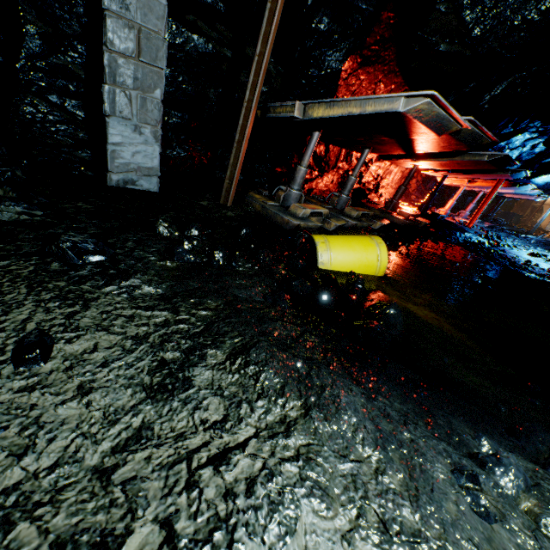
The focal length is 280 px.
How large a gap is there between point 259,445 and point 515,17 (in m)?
8.17

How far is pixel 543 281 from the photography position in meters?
6.83

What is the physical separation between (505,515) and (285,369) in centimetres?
121

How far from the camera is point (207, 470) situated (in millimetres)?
1105

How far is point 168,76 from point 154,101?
1.05 m

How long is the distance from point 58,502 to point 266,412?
86cm

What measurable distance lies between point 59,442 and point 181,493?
21.7 inches

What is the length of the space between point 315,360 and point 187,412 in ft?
3.22

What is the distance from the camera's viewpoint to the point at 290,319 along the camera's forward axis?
2.64 meters

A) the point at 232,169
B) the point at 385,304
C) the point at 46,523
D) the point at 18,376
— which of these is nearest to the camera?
the point at 46,523

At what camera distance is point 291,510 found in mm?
1029

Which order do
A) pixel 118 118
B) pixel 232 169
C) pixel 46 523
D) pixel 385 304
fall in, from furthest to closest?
pixel 232 169, pixel 118 118, pixel 385 304, pixel 46 523

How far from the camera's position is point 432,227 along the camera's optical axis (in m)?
8.95

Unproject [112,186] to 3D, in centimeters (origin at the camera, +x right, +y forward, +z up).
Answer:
(-261, 441, 143)

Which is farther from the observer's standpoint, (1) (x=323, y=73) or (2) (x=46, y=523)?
(1) (x=323, y=73)

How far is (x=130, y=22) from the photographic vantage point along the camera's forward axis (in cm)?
368

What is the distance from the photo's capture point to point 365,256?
4.29m

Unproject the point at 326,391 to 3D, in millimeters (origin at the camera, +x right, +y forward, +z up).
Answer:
(312, 1648, -698)

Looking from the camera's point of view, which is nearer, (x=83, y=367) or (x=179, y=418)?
(x=179, y=418)

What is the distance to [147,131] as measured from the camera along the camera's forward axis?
4387mm

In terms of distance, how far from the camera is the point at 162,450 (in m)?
1.18

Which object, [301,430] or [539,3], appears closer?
[301,430]

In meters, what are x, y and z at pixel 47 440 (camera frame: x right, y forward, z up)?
(-0.91, 1.10, -0.66)
